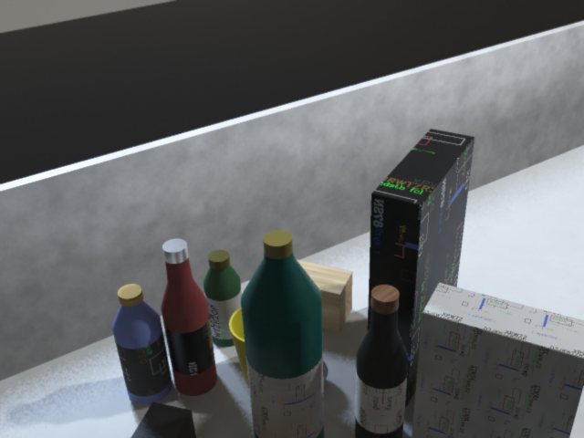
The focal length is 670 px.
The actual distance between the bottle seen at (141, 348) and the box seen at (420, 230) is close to 38.6 cm.
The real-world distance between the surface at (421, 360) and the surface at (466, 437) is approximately 11.6 cm.
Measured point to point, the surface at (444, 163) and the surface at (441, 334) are 20.4 cm apart.
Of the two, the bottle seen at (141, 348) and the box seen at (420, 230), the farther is the bottle.
